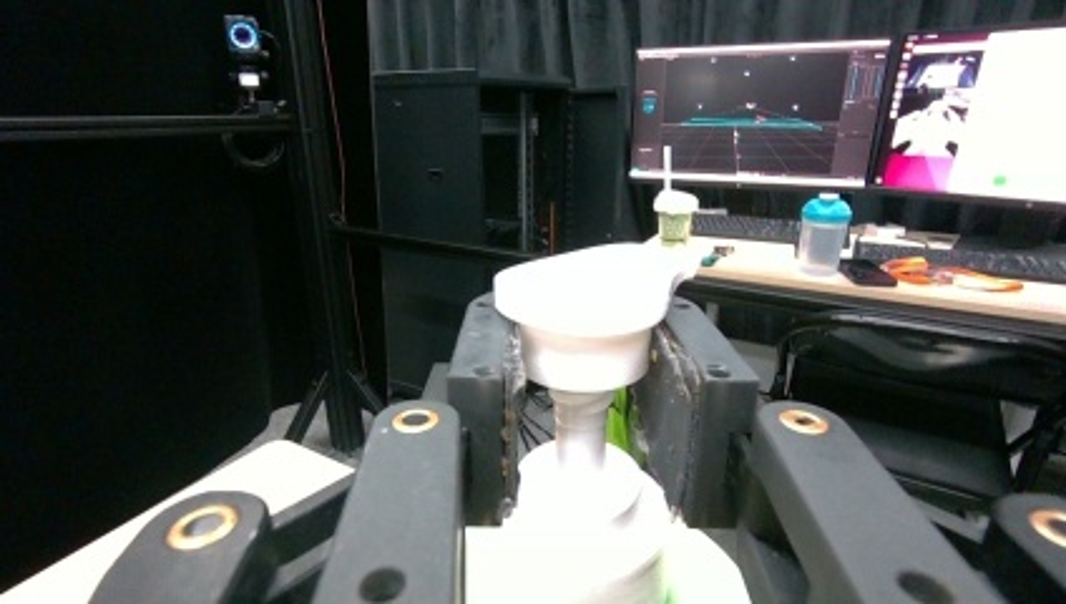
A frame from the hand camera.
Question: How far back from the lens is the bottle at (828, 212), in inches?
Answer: ~41.2 in

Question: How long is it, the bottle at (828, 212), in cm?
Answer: ~16.2 cm

